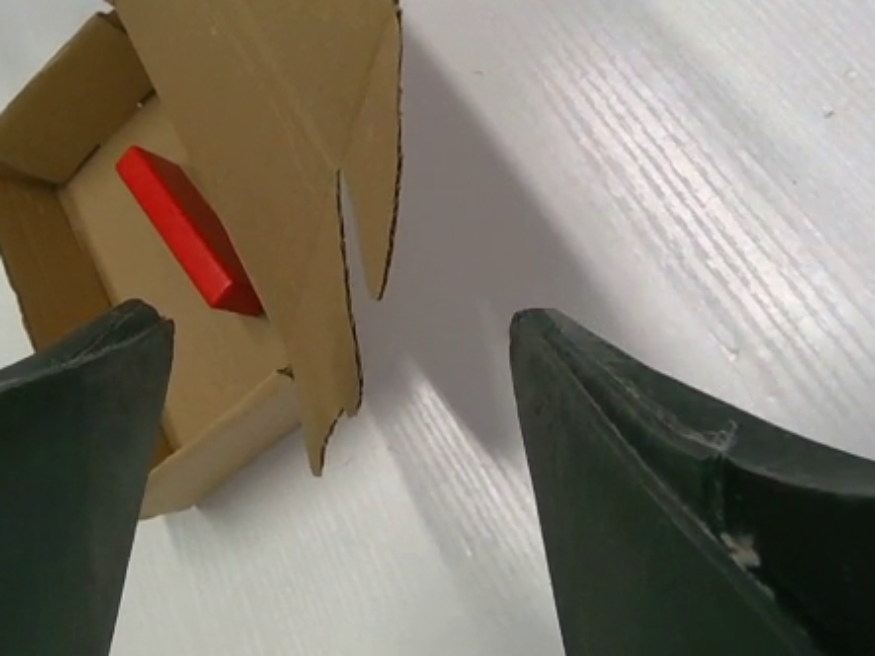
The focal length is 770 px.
Q: Were the red block located at (x=164, y=190) exchanged with an item placed at the very middle of the picture, in which direction, right or left, would the red block located at (x=164, y=190) be carried?
A: Right
Q: Would pulling the box located at (x=243, y=62) to the right bring it closer to the centre of the photo?
A: Yes
